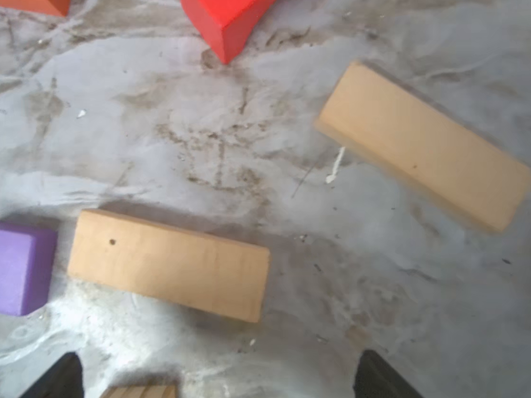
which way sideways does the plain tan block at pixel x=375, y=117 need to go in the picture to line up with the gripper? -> left
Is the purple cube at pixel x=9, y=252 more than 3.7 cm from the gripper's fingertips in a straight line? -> Yes.
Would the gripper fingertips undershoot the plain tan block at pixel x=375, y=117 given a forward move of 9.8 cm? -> No.
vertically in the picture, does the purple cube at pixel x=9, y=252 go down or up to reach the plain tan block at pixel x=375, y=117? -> up
